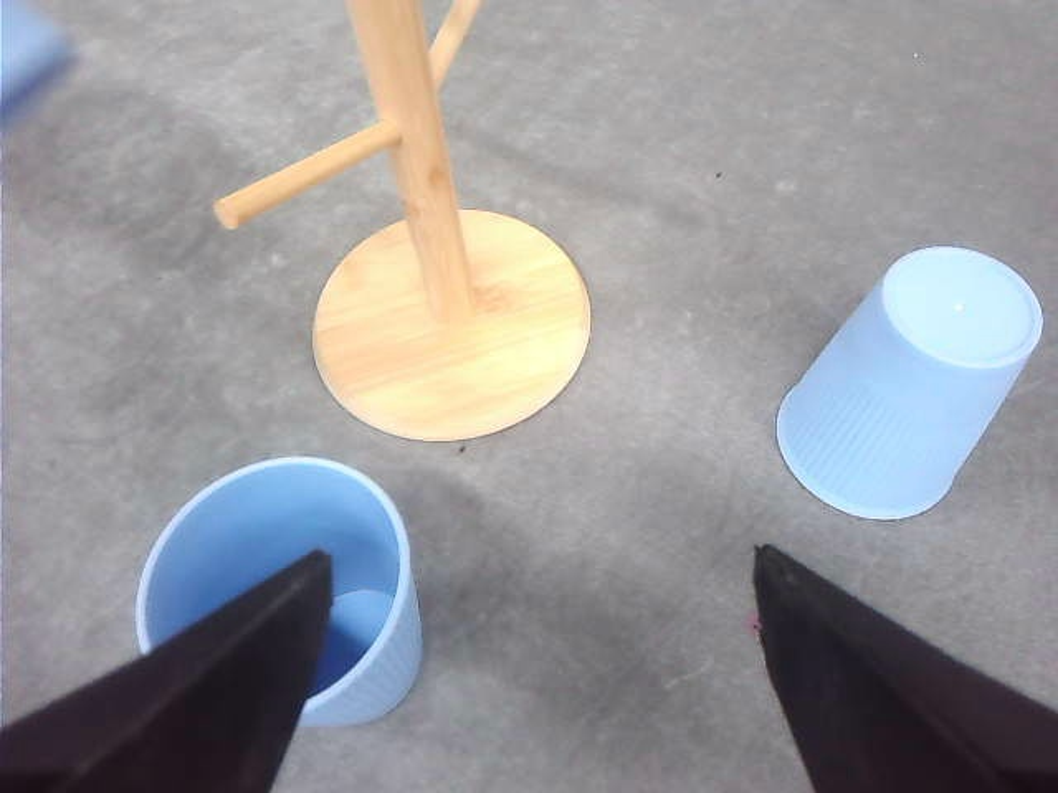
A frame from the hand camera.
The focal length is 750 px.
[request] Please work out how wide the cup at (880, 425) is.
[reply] 0.067 m
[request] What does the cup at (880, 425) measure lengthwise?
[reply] 0.124 m
